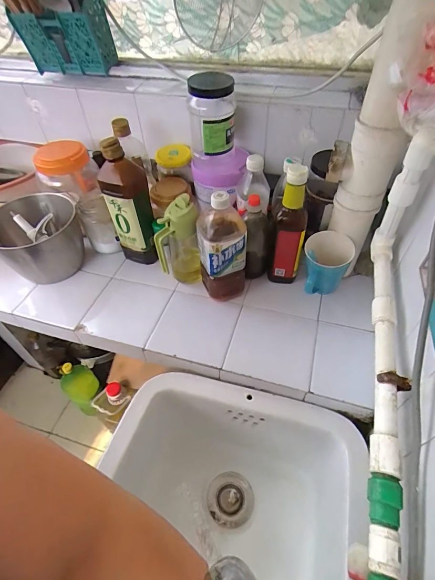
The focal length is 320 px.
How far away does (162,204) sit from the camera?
2.278 ft

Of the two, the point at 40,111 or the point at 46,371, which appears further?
the point at 46,371

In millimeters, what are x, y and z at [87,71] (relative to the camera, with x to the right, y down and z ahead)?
(-301, -507, 748)

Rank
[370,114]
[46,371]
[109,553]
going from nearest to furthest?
[109,553], [370,114], [46,371]

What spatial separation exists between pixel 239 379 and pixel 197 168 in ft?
1.43

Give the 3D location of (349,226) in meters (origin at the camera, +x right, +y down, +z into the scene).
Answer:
(0.247, -0.118, 0.602)

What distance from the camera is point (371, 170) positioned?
52.2cm

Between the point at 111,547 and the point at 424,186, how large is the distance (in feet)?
1.91

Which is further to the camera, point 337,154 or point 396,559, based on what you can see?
point 337,154

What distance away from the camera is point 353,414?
0.54m

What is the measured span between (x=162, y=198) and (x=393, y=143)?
427 millimetres

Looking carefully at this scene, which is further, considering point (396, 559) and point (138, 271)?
point (138, 271)

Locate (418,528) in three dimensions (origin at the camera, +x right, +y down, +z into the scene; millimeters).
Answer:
(201, 238, 321)

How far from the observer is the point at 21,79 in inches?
32.89

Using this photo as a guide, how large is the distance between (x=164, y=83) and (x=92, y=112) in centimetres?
18.5

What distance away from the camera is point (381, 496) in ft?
1.11

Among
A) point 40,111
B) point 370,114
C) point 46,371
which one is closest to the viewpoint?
point 370,114

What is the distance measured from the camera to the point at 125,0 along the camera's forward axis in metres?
0.64

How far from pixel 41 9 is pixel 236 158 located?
0.54 m

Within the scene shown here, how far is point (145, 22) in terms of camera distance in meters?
0.73

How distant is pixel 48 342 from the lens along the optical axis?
1160 millimetres

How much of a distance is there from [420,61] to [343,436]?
53.2cm

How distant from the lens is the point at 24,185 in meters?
0.81
